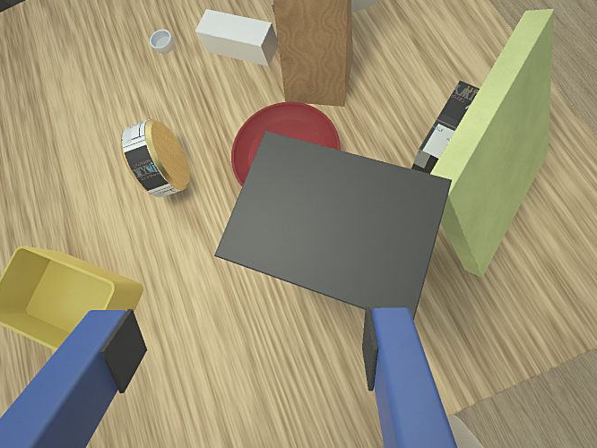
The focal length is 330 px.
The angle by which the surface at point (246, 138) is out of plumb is 53 deg.
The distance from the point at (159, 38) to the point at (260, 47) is 177 millimetres.
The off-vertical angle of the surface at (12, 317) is 0 deg.
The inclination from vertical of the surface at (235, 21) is 90 deg.
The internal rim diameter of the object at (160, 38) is 27 millimetres.
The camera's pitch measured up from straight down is 17 deg.
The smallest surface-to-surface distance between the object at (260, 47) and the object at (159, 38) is 52 millimetres.
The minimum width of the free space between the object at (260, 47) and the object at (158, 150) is 135 millimetres.
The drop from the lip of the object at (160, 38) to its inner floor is 10 millimetres.
